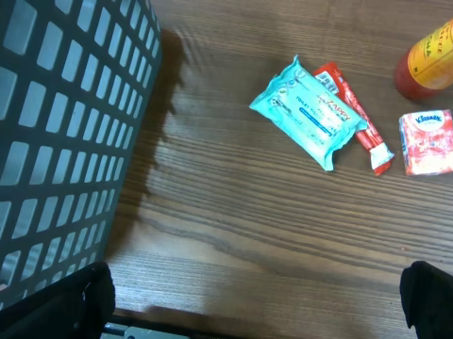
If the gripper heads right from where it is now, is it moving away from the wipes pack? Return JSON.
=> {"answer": false}
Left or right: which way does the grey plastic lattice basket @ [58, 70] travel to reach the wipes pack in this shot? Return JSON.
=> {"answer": "right"}
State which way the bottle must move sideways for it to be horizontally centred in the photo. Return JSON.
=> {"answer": "left"}
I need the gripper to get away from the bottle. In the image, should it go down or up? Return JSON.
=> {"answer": "down"}
